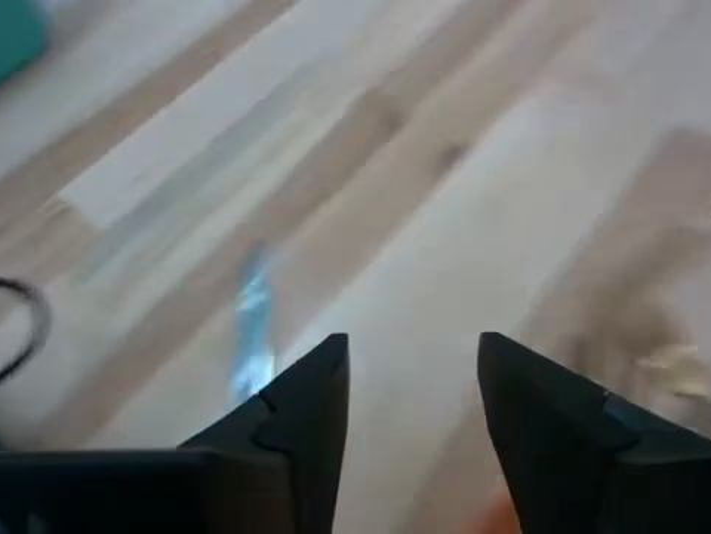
### Tell me the distance from the viewpoint to the surface at (532, 439). Round it.
3 inches

### how far is the surface at (532, 439) from the surface at (197, 119) in real life
Round it.
12 inches

### Of the surface at (31, 143) and the surface at (467, 411), which lies nearer to the camera?
the surface at (467, 411)

### What's the depth to the surface at (148, 272)? Round it.
11 inches

### Answer this for the image: the surface at (522, 413) closer to the camera than the surface at (445, 103)? Return a boolean.
true

